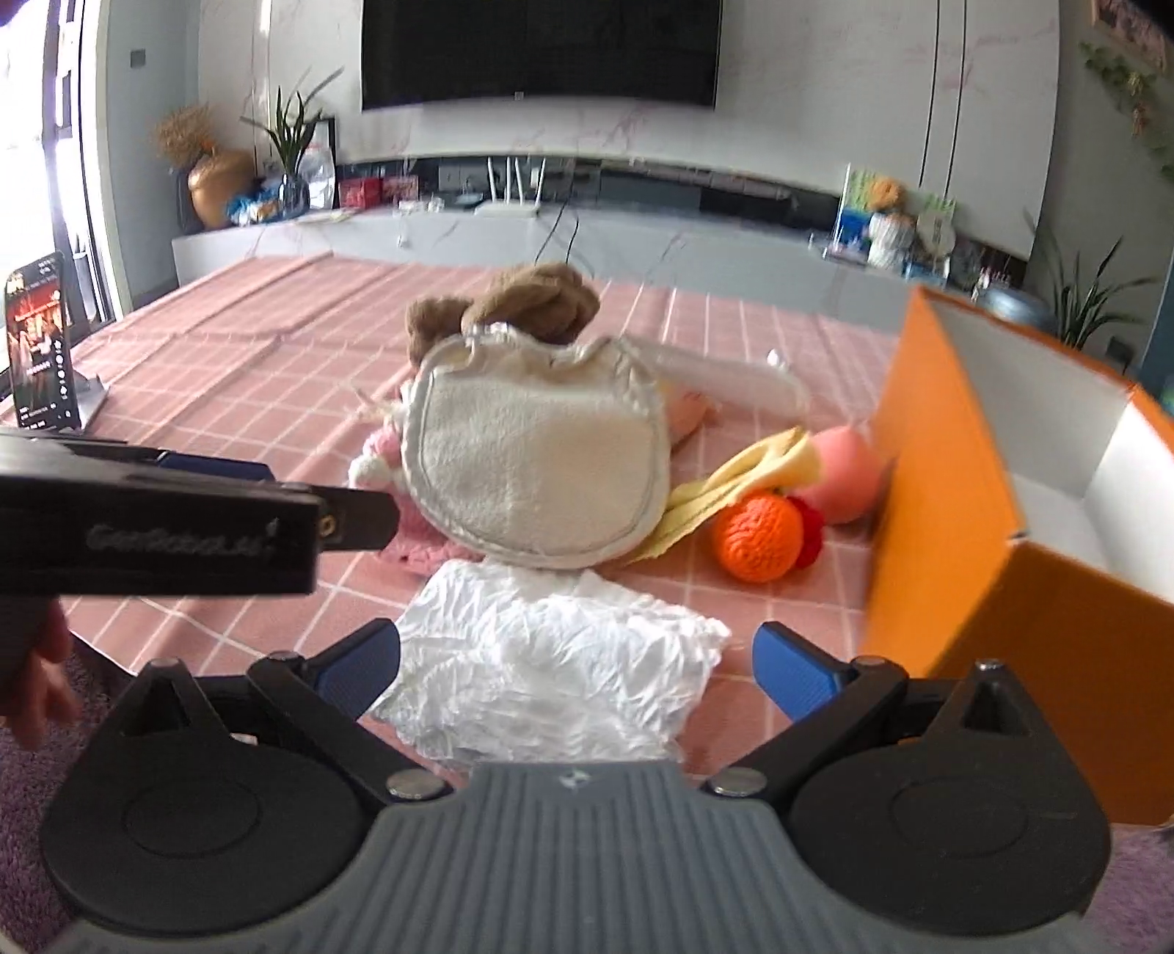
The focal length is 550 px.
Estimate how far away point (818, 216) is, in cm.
150.4
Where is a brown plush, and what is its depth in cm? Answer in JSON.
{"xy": [548, 303], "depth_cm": 34.7}
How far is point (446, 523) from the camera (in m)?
0.23
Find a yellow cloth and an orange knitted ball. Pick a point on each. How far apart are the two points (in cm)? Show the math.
Yellow cloth: pixel (784, 461), depth ≈ 23.4 cm
Orange knitted ball: pixel (760, 531), depth ≈ 22.5 cm
Gap across the image ≈ 3.4 cm
Depth gap = 23.4 − 22.5 = 0.9 cm
Distance = √(gap across the image² + depth gap²) = √(3.4² + 0.9²) = 3.5 cm
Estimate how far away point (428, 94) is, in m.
1.46
